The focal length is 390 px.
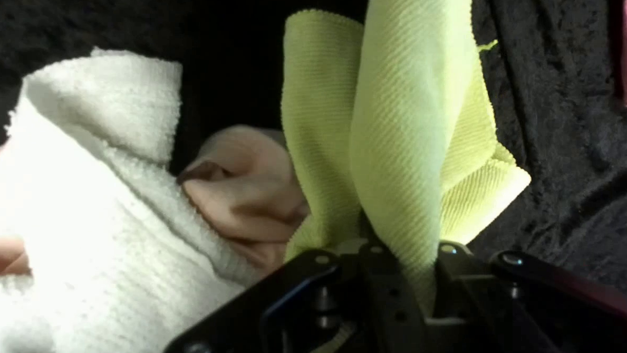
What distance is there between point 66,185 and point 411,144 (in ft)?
0.45

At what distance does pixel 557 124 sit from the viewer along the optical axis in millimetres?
279

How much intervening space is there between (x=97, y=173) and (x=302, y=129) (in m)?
0.09

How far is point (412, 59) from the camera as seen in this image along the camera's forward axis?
0.425 feet

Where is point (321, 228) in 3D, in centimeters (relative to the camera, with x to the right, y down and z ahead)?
(0.3, 2.0, 14.9)

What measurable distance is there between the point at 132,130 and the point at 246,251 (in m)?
0.08

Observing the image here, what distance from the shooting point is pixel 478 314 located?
0.09 m

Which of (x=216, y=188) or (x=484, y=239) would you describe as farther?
(x=484, y=239)

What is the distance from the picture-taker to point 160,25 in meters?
0.19

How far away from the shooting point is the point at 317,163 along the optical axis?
15.6cm

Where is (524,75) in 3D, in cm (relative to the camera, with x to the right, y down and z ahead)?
(14.0, -6.7, 25.4)

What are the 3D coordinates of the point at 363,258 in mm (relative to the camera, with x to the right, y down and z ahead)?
(16, 26, 122)

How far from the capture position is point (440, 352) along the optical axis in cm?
8.4

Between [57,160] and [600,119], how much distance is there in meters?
0.35

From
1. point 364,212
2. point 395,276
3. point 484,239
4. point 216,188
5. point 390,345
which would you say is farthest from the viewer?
point 484,239

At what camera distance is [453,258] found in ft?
0.40

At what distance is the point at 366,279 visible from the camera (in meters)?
0.10

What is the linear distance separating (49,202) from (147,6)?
9.9 centimetres

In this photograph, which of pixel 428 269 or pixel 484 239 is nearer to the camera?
pixel 428 269

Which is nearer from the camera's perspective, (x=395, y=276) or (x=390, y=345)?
(x=390, y=345)

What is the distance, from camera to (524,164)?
290 millimetres

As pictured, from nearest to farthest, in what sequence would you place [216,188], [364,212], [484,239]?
[364,212] → [216,188] → [484,239]

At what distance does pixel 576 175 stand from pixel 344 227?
0.26 m
